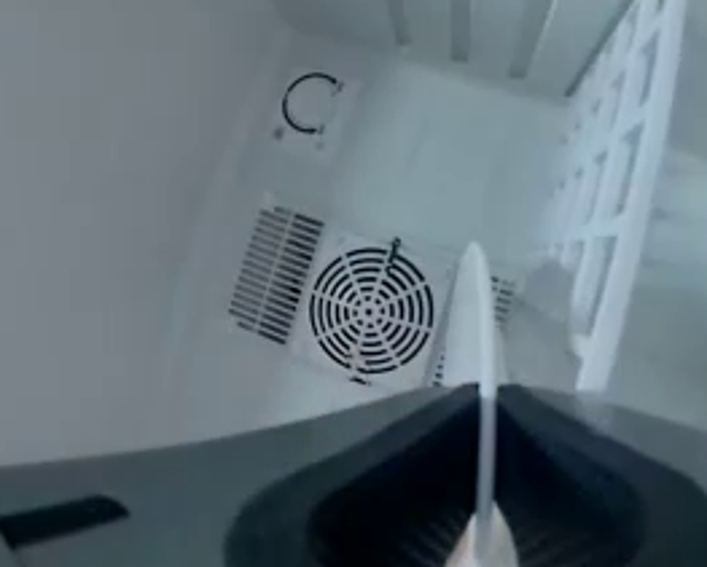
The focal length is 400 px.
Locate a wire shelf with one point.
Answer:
(616, 170)

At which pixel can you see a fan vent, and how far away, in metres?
(366, 302), 0.269 metres

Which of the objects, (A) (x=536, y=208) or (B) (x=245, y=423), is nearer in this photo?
(A) (x=536, y=208)

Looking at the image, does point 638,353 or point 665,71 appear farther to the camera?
point 638,353

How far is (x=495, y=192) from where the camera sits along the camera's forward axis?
9.64 inches

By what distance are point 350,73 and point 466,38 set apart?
0.095 metres

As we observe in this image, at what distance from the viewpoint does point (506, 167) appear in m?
0.242

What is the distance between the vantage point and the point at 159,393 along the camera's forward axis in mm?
288

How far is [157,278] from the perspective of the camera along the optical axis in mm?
257

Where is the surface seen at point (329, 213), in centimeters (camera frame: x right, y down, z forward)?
(-1.7, -4.6, 27.7)

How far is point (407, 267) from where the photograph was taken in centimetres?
26.3

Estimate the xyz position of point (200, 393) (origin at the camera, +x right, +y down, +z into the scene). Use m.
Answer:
(-0.111, 0.080, 0.309)

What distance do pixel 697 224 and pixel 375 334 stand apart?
0.770 ft

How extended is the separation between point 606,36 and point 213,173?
0.253m

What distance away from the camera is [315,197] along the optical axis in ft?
0.916

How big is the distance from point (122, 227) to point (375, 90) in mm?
177

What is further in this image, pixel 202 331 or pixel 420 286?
pixel 202 331

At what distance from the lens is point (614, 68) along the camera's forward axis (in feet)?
0.418

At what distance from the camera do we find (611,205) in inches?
4.33
